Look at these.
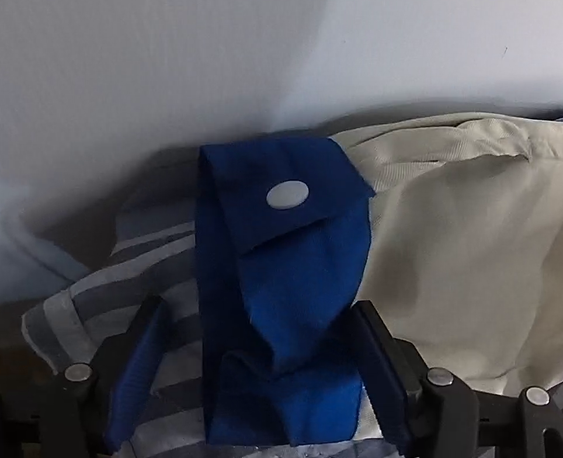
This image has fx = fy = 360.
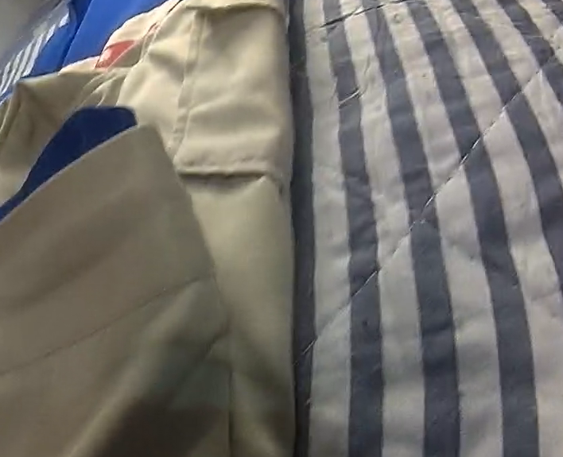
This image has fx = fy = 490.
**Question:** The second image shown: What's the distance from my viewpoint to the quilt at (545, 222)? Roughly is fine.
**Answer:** approx. 14 cm

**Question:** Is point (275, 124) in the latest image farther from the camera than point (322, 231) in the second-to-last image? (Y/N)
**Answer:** Y

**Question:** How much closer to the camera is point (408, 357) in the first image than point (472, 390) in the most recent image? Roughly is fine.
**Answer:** 3 cm

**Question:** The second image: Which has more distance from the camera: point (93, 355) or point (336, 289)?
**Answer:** point (336, 289)

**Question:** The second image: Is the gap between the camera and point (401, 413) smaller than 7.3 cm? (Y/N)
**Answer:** N

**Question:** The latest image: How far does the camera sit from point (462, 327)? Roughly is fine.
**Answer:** approx. 13 cm

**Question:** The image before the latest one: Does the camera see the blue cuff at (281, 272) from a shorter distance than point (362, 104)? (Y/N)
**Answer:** Y

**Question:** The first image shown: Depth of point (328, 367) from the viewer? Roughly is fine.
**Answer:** approx. 11 cm

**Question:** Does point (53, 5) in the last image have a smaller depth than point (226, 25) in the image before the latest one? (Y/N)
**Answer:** N

